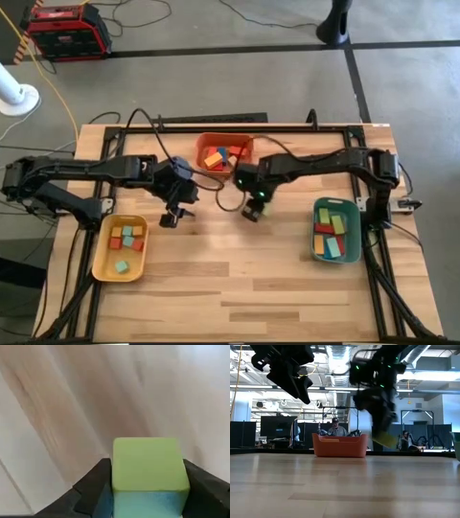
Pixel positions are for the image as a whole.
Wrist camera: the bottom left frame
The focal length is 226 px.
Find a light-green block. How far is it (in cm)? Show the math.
Pixel: (148, 467)
Opposite edges: (113, 495), (187, 495)
Span in the image = 187 − 113 = 74 px
Real span ≈ 2.8 cm
Depth = focal length × real span / span in the image = 226 × 2.8 / 74 = 8.6 cm
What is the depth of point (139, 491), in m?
0.08
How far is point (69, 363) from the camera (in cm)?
15.5
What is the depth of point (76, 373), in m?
0.16
